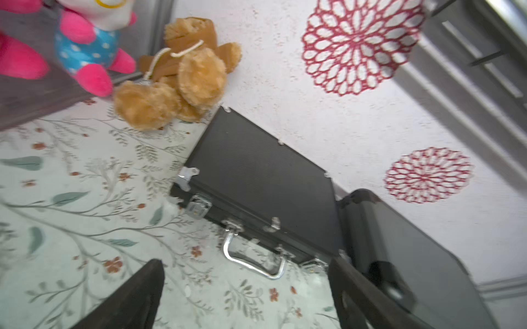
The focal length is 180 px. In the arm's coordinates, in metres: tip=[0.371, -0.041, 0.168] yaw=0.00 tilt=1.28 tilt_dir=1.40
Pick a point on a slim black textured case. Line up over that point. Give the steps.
Slim black textured case: at (256, 176)
Spot straight below the gripper: (175, 310)
Offset right in the image ≈ 0.069 m
Offset up in the image ≈ 0.161 m
Image right, in the arm's axes = (cos(yaw), sin(yaw)) = (cos(0.00), sin(0.00)) = (1.000, 0.000)
Image up, in the arm's axes = (-sin(yaw), cos(yaw)) = (0.000, 1.000)
Move = offset right * image right + offset up * image up = 0.069 * (1.000, 0.000) + 0.161 * (0.000, 1.000) = (0.069, 0.161) m
Goal = tip + move = (0.371, -0.041) + (0.069, 0.161) = (0.440, 0.120) m
Distance to move = sqrt(0.069^2 + 0.161^2) = 0.175 m
Lined up already (within 0.02 m)? 0.175 >= 0.02, so no
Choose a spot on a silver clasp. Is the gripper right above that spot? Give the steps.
Silver clasp: at (198, 205)
Spot straight below the gripper: (175, 310)
Offset right in the image ≈ -0.005 m, after correcting for the viewing angle (in raw pixels, the point is right of the landing spot)
Offset up in the image ≈ 0.102 m
Image right, in the arm's axes = (cos(yaw), sin(yaw)) = (cos(0.00), sin(0.00)) = (1.000, 0.000)
Image up, in the arm's axes = (-sin(yaw), cos(yaw)) = (0.000, 1.000)
Move = offset right * image right + offset up * image up = -0.005 * (1.000, 0.000) + 0.102 * (0.000, 1.000) = (-0.005, 0.102) m
Goal = tip + move = (0.371, -0.041) + (-0.005, 0.102) = (0.366, 0.061) m
Distance to move = sqrt((-0.005)^2 + 0.102^2) = 0.102 m
Lined up (within 0.02 m)? 0.102 >= 0.02, so no
